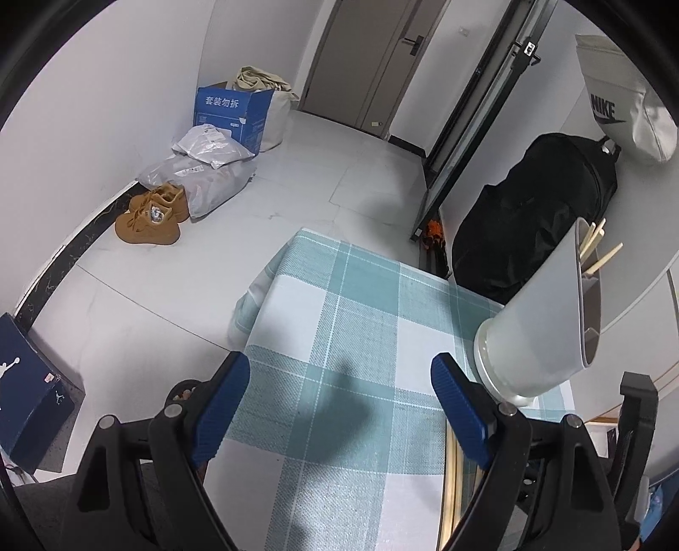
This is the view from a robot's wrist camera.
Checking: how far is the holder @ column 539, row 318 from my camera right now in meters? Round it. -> 0.17 metres.
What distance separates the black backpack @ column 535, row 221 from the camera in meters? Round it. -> 0.36 metres.
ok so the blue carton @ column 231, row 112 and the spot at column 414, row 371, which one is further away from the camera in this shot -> The blue carton @ column 231, row 112.
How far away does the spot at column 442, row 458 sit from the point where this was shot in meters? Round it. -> 0.17 metres.
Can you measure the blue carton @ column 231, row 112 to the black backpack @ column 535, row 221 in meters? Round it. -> 1.13 metres.
